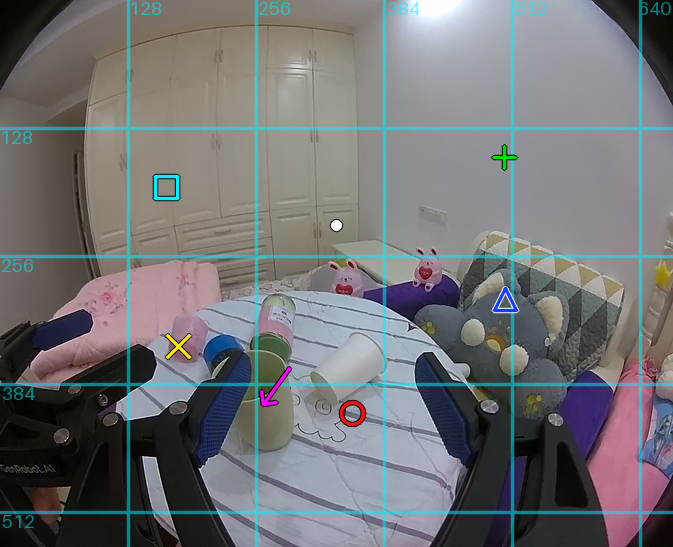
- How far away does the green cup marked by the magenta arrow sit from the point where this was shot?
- 0.210 metres
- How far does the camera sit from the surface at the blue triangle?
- 0.697 metres
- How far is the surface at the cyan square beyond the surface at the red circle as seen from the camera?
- 1.279 metres
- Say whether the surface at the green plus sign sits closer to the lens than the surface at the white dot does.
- yep
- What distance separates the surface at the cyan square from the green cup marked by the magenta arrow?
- 2.018 metres
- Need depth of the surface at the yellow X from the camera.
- 0.371 metres
